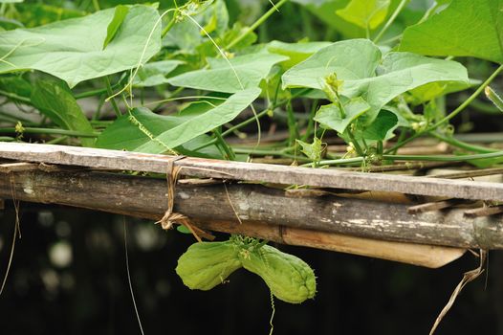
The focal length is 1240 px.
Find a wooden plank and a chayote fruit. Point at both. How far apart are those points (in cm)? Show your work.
Wooden plank: at (346, 244), depth ≈ 200.2 cm
Chayote fruit: at (281, 273), depth ≈ 214.4 cm
Gap in the image plane ≈ 11.7 cm
Depth gap = 214.4 - 200.2 = 14.2 cm
Straight-line distance = √(gap in the image plane² + depth gap²) = √(11.7² + 14.2²) = 18.4 cm
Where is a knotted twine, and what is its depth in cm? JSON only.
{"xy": [170, 196], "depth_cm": 203.8}
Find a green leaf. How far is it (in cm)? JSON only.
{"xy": [368, 72], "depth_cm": 217.9}
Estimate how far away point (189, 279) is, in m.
2.207
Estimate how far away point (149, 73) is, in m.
2.653
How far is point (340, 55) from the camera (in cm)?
218.2
